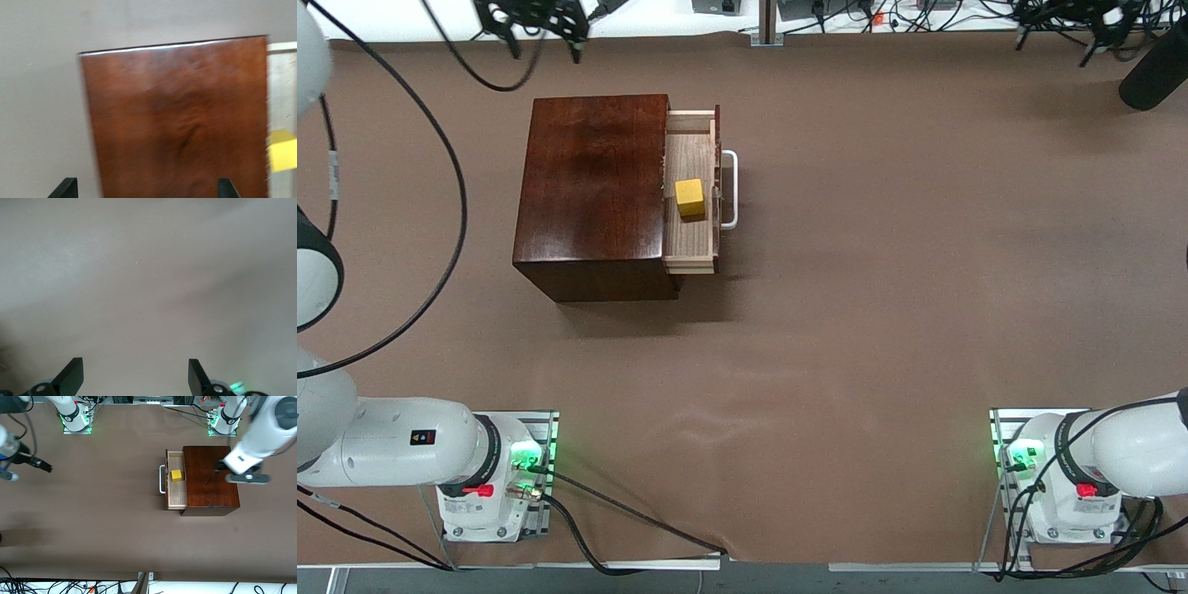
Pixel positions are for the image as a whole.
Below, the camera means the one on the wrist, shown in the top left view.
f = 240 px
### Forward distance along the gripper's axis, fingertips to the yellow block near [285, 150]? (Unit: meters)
0.215 meters

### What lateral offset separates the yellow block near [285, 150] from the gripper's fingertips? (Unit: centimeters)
right by 20.8 centimeters

